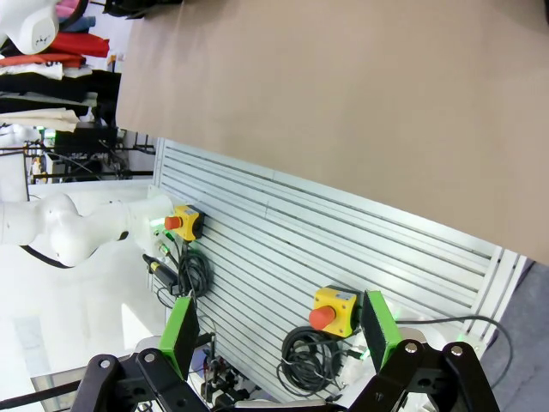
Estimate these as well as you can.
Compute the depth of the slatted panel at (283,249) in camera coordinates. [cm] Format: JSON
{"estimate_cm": 69.5}
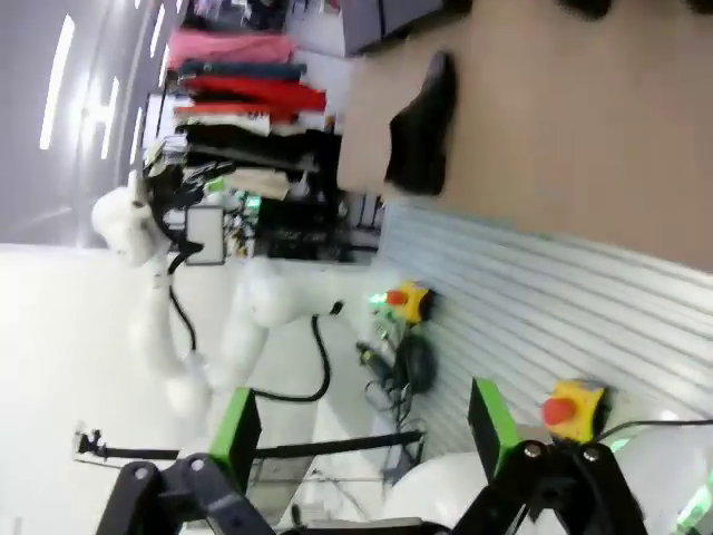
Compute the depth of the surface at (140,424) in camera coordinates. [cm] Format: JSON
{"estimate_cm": 117.6}
